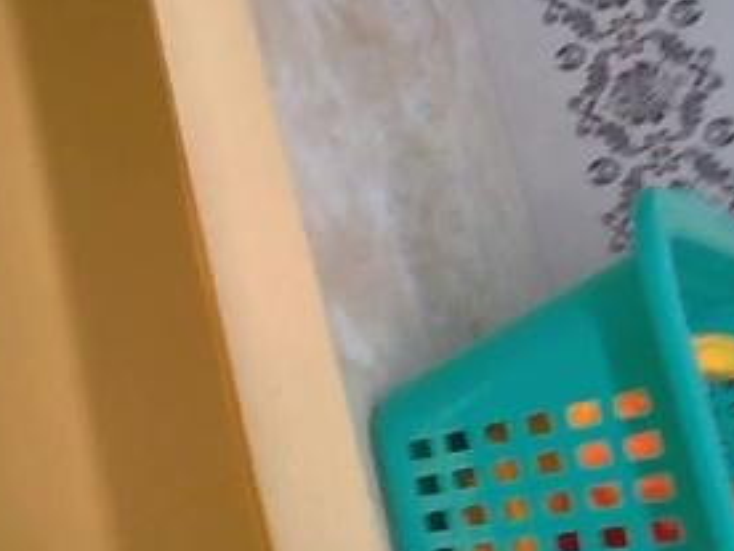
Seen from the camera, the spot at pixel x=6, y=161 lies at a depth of 13.7 cm.
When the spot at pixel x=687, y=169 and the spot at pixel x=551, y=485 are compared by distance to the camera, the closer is the spot at pixel x=551, y=485.
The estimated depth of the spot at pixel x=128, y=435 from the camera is 13.0 cm.
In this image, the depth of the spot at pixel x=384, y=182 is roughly 39.1 cm.
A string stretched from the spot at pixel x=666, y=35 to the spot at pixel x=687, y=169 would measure 6.4 cm.
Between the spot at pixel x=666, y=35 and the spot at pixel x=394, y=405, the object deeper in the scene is the spot at pixel x=666, y=35.
